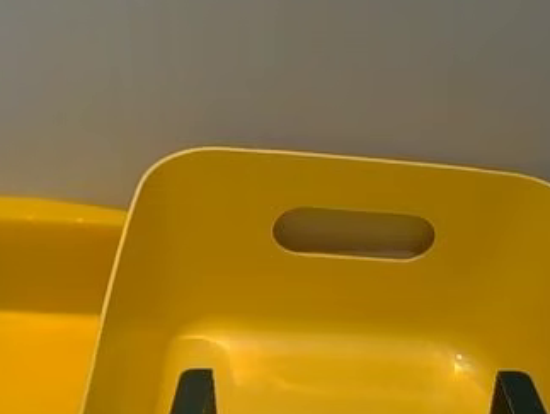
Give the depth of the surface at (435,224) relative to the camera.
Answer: 33.0 cm
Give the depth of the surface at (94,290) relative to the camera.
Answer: 35.7 cm
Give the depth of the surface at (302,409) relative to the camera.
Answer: 34.1 cm
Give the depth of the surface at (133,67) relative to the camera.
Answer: 29.0 cm
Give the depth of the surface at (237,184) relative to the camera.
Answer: 31.4 cm
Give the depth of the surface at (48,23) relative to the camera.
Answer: 27.8 cm
